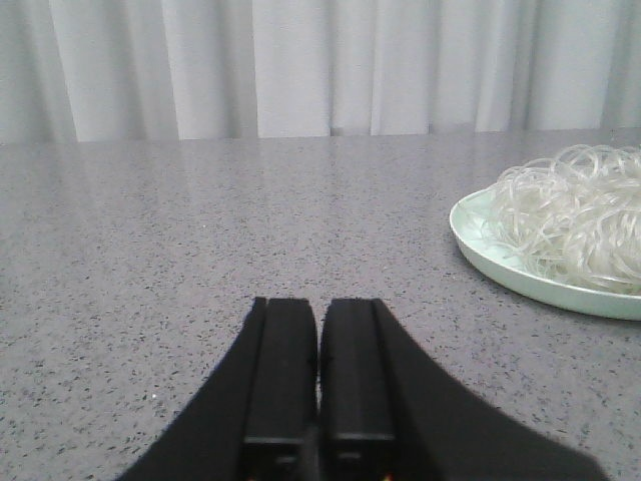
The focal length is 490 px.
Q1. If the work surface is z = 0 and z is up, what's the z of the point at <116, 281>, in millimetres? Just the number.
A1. 0

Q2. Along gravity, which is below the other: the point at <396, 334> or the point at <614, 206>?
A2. point at <614, 206>

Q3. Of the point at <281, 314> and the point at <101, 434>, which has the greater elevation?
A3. point at <281, 314>

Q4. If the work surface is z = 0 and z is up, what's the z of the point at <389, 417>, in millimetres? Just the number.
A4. 99

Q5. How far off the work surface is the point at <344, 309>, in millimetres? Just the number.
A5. 98

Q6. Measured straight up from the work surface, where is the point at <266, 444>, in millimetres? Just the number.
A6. 102

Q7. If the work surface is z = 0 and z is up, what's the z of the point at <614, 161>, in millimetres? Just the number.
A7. 67

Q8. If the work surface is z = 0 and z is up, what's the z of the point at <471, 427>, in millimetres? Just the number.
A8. 106

